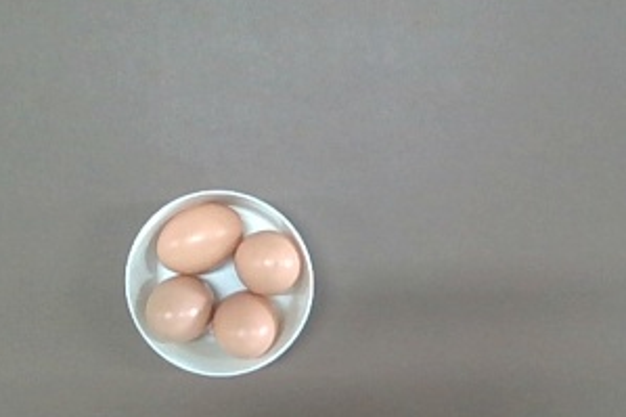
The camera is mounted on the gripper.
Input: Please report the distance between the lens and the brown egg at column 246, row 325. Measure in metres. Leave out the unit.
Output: 0.511
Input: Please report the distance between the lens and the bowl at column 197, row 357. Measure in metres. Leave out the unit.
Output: 0.524
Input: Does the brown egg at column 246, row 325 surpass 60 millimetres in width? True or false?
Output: False
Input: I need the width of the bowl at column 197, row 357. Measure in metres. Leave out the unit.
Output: 0.120
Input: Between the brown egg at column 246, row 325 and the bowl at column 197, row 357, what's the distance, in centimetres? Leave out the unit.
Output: 4.1
